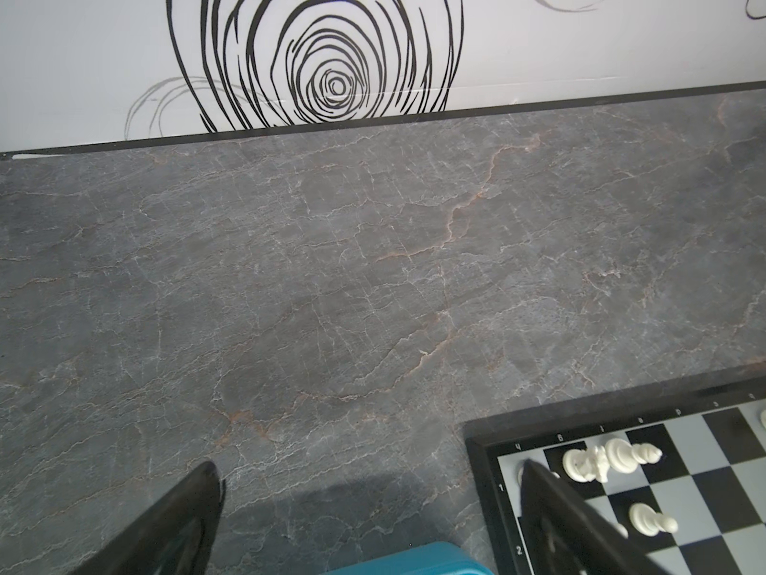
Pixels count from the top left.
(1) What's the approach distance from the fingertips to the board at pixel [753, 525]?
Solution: Still 0.057 m.
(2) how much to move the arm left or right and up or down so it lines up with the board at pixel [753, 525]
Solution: About 0.246 m to the right and 0.129 m down.
